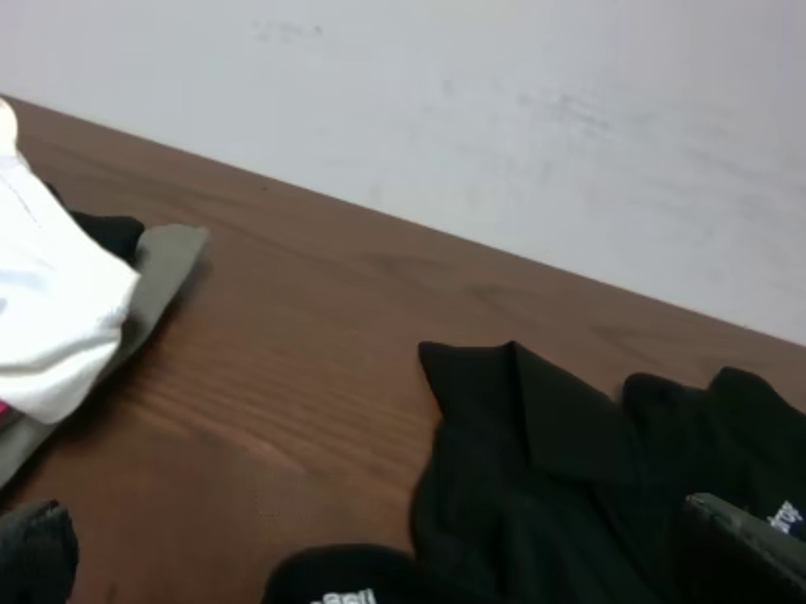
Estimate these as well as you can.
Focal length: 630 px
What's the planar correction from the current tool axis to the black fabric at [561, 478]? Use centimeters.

right 10.5; down 17.0

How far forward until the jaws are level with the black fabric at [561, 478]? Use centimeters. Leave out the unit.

20.5

